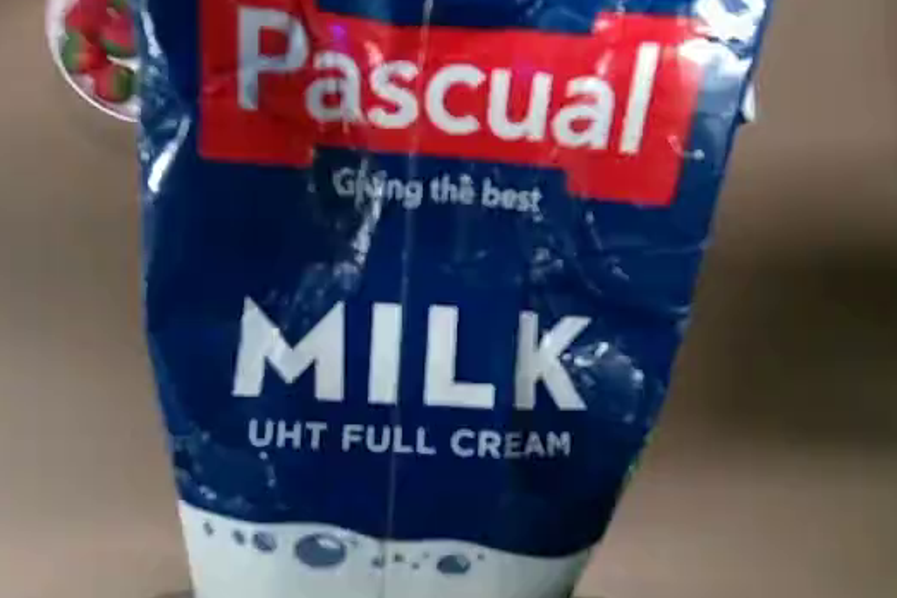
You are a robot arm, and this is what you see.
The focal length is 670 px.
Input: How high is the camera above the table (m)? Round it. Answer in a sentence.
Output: The camera is at 0.50 metres.
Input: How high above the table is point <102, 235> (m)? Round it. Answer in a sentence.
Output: It's 0.00 metres up.
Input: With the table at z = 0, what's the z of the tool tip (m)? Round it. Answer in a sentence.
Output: The drop is 0.34 metres.
